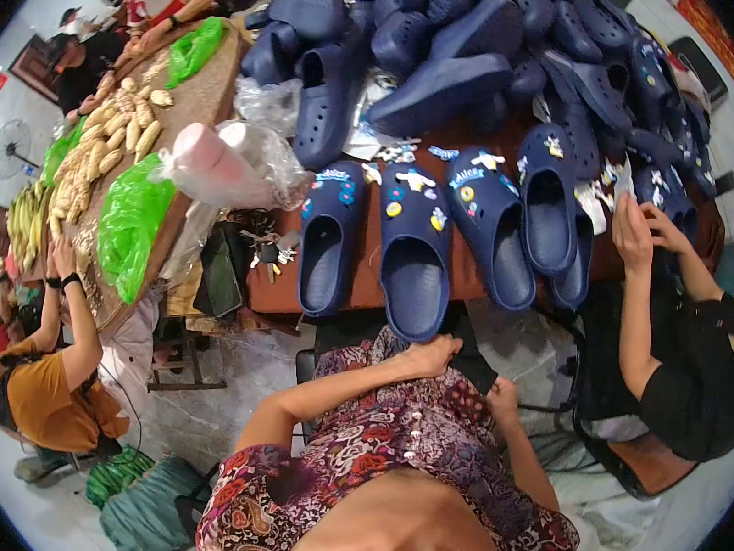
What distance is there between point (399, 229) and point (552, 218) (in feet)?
0.849

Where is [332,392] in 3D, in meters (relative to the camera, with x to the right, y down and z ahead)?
(-0.054, 0.184, 0.416)

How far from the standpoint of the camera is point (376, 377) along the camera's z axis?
1.406 feet

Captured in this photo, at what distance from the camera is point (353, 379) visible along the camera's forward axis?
1.407 ft

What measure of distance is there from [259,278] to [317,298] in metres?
0.138

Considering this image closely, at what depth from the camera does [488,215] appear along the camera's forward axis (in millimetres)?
413

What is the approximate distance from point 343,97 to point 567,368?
1016 mm

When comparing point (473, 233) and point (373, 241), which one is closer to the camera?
point (473, 233)

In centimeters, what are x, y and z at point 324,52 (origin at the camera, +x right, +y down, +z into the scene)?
(-7.8, -41.4, 40.0)

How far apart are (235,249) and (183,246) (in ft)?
0.418

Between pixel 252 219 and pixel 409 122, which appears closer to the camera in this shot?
pixel 409 122

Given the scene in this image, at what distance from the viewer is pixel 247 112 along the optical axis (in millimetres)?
464

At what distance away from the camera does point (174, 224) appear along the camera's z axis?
0.466 m

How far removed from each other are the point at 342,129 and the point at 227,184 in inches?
9.76

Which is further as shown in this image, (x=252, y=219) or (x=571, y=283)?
(x=252, y=219)

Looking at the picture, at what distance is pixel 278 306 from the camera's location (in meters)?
0.508

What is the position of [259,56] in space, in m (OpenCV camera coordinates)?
(-0.221, -0.452, 0.423)

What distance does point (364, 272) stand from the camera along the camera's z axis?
506 millimetres

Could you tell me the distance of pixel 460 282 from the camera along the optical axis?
0.487 m

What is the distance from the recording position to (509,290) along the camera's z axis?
0.435 meters

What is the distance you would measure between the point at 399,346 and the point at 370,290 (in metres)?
0.156
